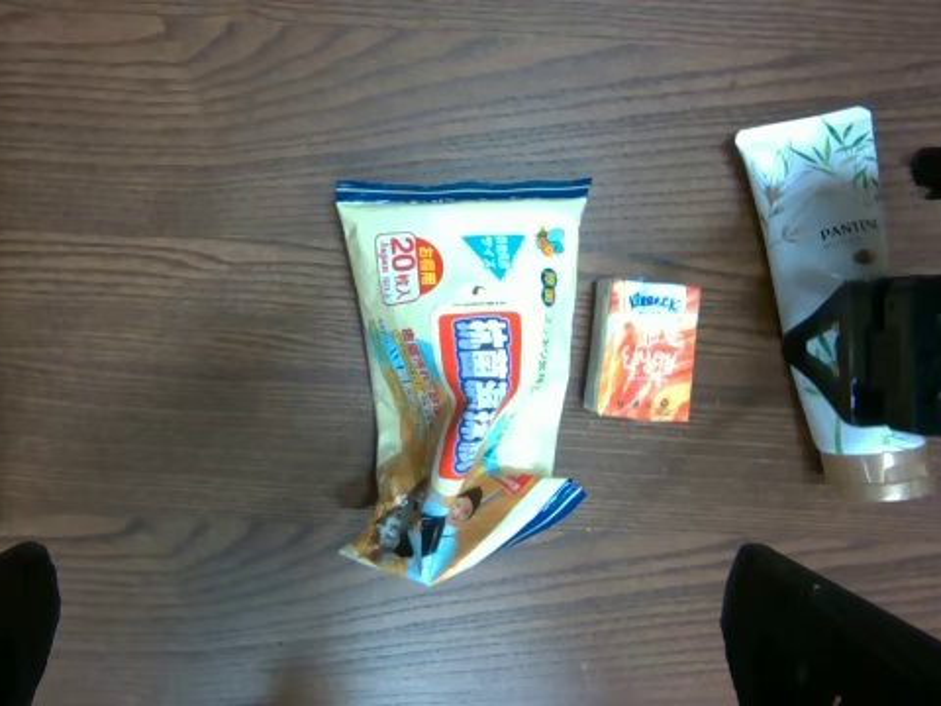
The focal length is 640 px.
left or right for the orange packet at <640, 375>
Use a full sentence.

To reach the orange packet at <640, 375>, the hand has to go right.

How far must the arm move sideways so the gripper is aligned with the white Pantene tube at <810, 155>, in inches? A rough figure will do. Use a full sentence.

The lateral move that lines the hand up with the white Pantene tube at <810, 155> is 9 in right.

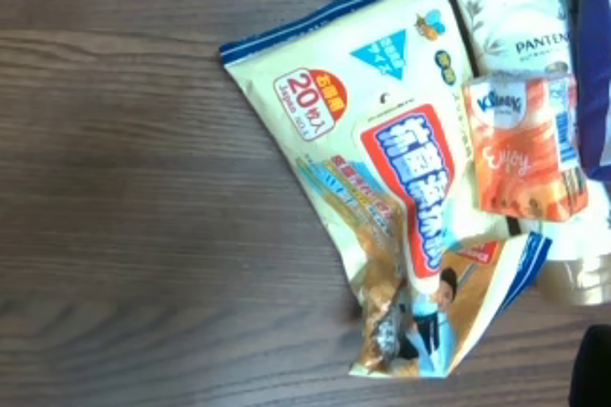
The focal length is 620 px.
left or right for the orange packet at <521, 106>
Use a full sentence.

To reach the orange packet at <521, 106>, the hand has to go right.

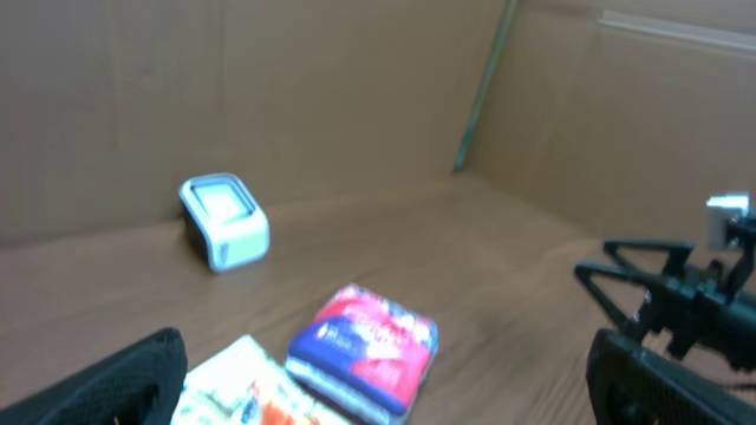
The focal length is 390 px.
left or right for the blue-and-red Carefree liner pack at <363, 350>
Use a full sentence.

To reach the blue-and-red Carefree liner pack at <363, 350>, the hand has to go left.

